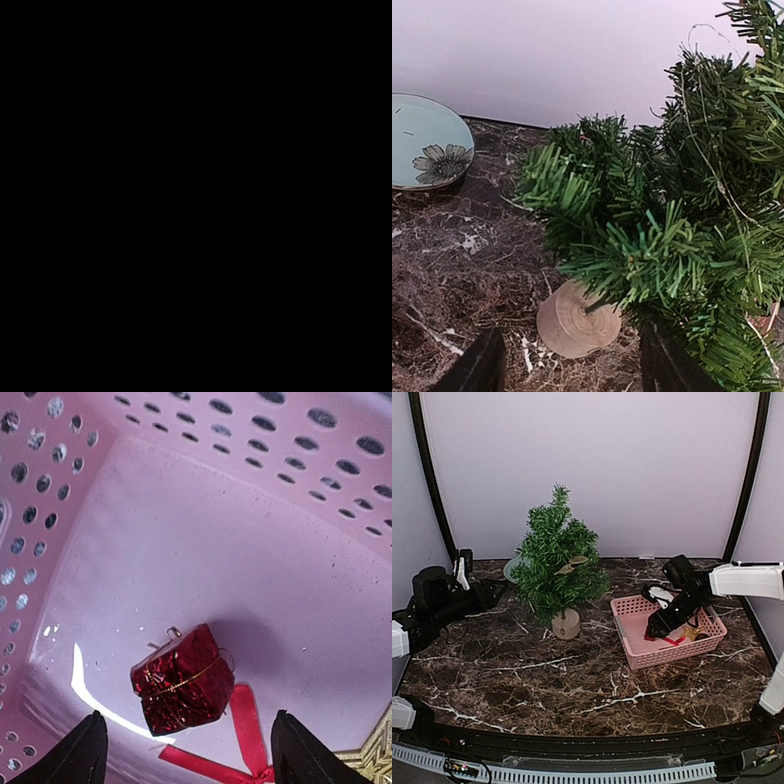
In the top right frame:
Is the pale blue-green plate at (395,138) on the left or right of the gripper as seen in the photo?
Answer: I'm going with left.
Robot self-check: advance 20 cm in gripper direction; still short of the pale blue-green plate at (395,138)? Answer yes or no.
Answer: yes
